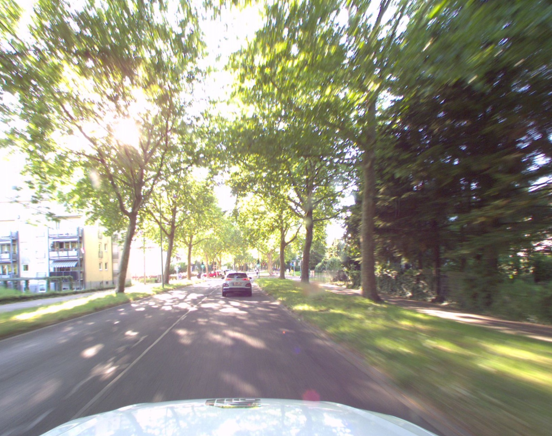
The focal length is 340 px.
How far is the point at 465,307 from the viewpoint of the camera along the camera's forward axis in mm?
17073

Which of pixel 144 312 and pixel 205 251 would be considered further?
pixel 205 251

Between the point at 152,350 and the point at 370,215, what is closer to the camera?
the point at 152,350

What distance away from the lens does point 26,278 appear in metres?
34.3

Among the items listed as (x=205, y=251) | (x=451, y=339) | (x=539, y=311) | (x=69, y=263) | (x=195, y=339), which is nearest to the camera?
(x=451, y=339)

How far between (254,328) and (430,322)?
4.27m

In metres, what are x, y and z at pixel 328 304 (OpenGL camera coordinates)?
(1.87, -3.18, -12.58)

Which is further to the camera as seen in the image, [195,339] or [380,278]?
[380,278]

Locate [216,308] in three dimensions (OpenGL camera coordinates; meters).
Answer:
(-2.46, -3.61, -13.18)

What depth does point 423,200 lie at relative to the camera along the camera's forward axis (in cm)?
1610

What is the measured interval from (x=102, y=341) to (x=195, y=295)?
14.1 metres

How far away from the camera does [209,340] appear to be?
6.98 m

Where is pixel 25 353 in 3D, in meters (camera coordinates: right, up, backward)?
(-4.78, -2.51, -5.57)

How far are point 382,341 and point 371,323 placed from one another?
191 cm

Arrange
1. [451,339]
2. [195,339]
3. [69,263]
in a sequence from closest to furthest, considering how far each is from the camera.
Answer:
[451,339], [195,339], [69,263]

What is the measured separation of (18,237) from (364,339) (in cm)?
4764

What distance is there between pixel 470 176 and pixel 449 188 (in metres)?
1.54

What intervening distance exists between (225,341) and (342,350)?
7.97 ft

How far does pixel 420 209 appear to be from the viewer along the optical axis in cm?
1558

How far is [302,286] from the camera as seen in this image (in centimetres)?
2676

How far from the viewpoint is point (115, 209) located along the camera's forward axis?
23951 mm

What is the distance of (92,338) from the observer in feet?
22.7

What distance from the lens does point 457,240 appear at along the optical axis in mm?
17710
